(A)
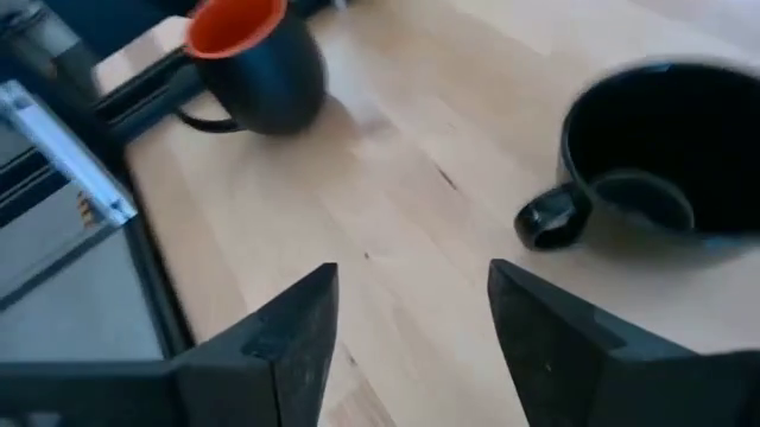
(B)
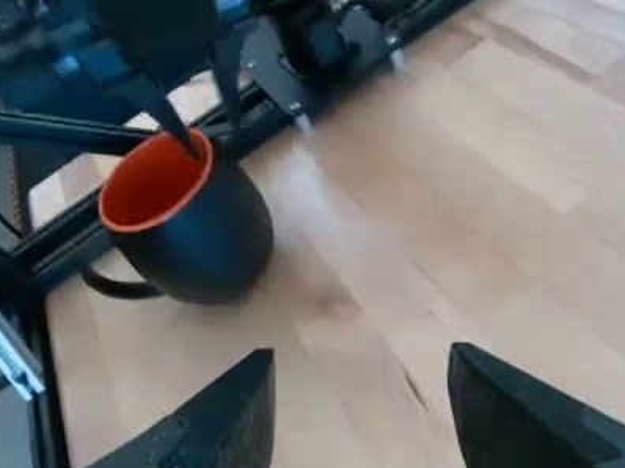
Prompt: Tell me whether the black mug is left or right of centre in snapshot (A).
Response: right

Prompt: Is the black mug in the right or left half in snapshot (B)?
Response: left

